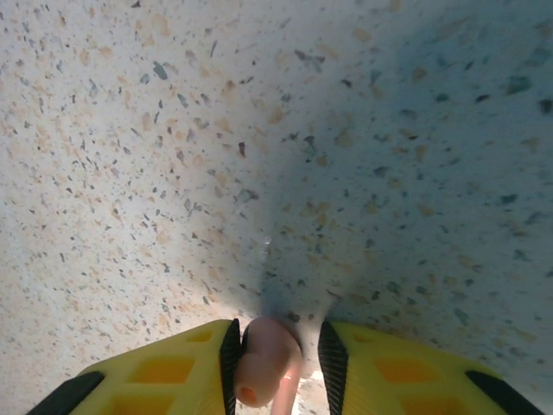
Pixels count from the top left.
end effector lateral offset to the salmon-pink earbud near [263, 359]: 0.5cm to the left.
